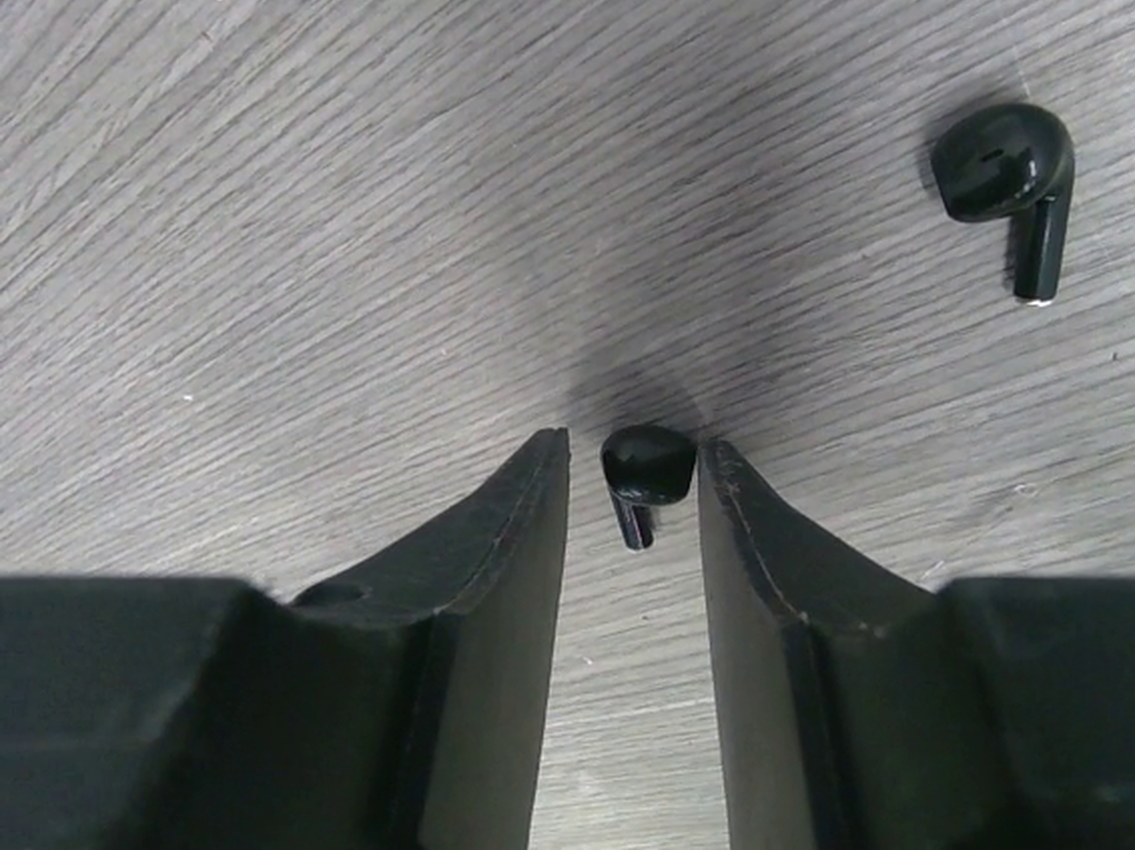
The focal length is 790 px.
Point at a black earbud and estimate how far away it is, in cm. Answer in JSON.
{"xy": [1005, 163], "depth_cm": 10.4}
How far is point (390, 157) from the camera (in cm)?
13.8
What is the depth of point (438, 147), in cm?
13.5
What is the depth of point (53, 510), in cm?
21.2
